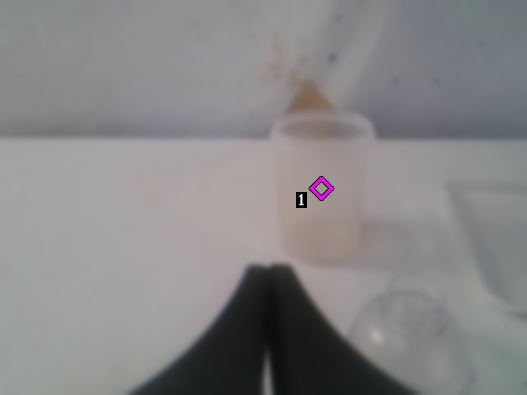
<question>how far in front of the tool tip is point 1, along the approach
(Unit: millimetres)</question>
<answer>239mm</answer>
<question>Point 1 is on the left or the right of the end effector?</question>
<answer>Right</answer>
